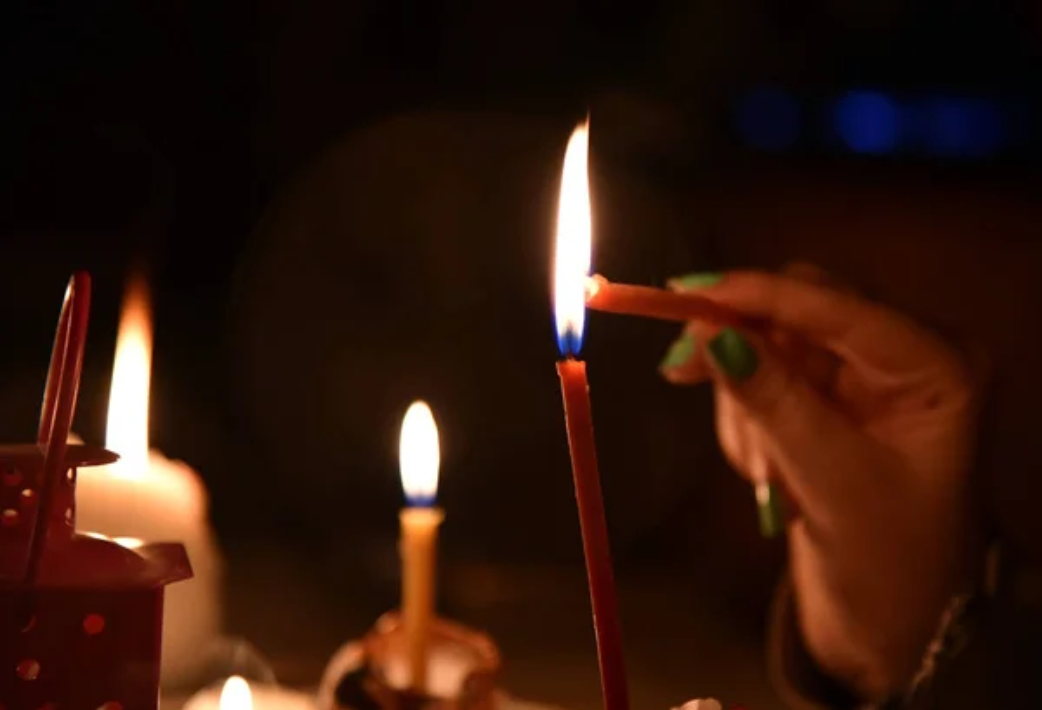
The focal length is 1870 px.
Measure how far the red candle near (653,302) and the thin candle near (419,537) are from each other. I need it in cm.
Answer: 12.2
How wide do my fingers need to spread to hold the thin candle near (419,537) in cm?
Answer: 1.1
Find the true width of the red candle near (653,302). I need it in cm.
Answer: 0.8
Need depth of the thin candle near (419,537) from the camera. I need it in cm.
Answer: 58.8
